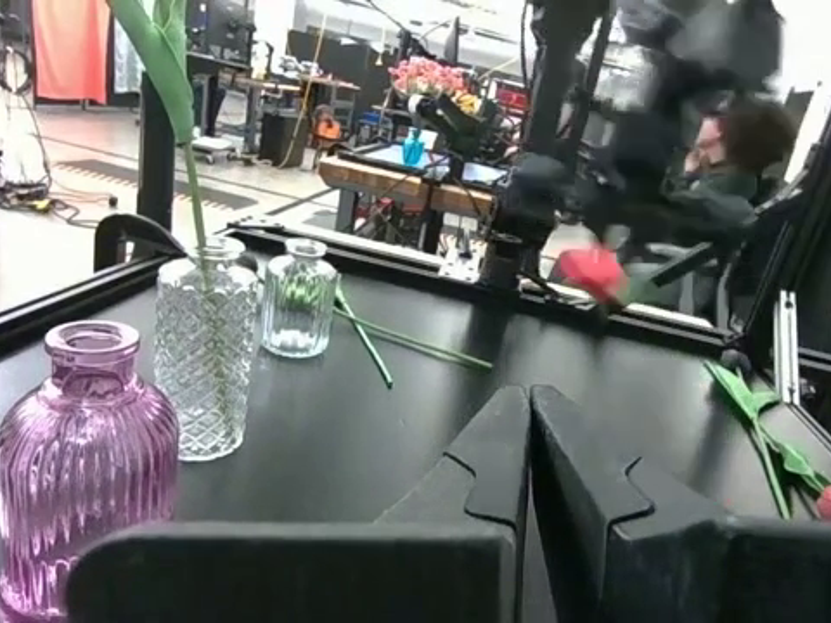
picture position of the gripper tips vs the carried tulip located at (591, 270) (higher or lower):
Lower.
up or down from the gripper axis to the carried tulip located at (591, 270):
Down.
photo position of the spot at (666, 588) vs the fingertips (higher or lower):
Lower.
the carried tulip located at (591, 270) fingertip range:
342 mm.
